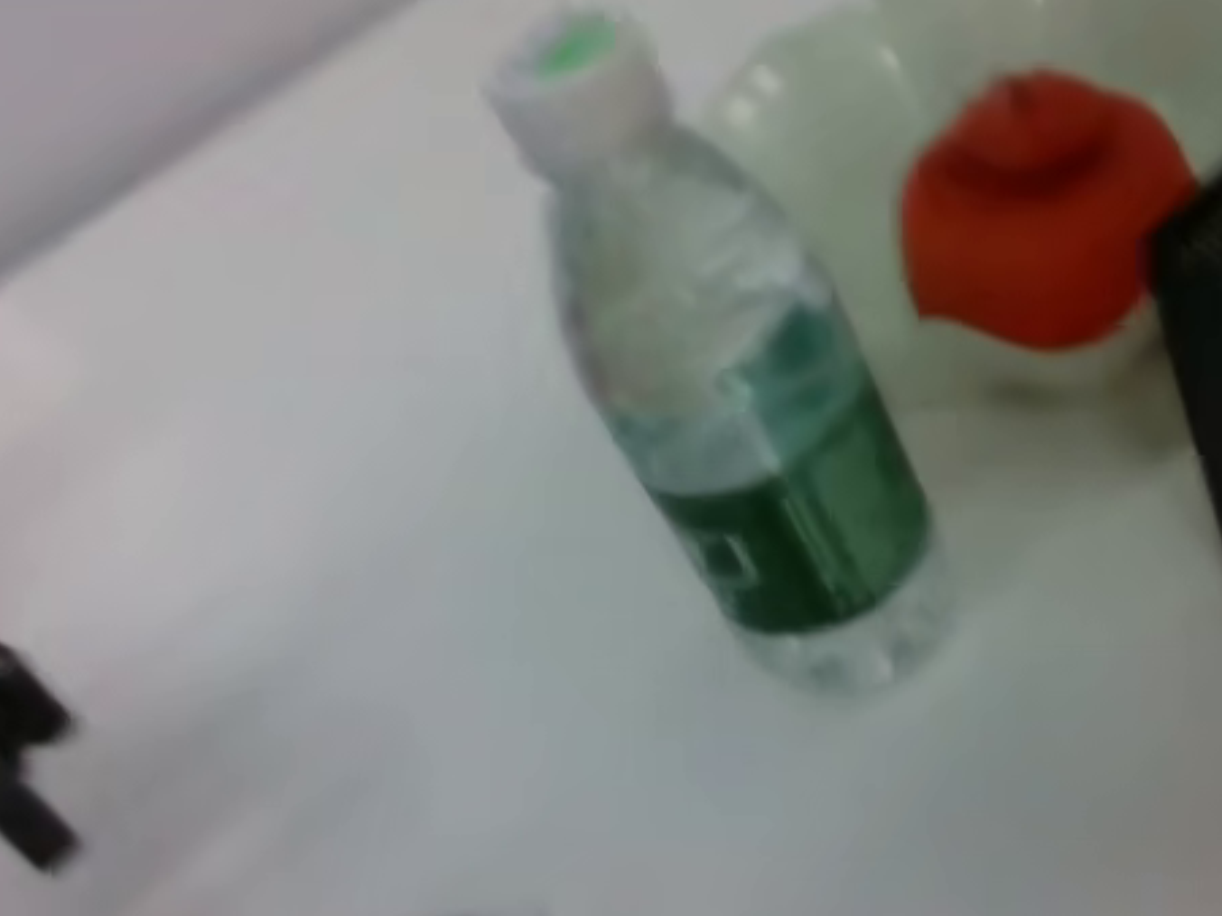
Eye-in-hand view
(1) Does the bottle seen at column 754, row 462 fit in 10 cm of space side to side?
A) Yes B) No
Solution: A) Yes
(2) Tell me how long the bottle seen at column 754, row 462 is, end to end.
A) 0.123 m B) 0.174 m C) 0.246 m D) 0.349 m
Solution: B) 0.174 m
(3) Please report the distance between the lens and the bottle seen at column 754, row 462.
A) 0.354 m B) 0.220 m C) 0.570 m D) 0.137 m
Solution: A) 0.354 m
